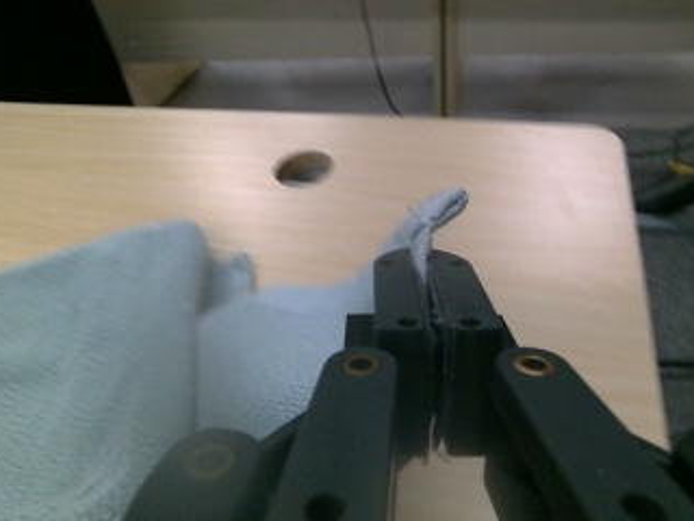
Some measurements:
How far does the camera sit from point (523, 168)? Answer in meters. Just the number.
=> 0.356
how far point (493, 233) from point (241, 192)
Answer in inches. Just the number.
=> 8.0
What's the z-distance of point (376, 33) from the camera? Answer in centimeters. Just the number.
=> 140.9
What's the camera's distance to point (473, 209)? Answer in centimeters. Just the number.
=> 33.4
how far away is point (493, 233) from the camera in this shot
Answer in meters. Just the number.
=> 0.315
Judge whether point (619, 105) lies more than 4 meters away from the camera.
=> No.
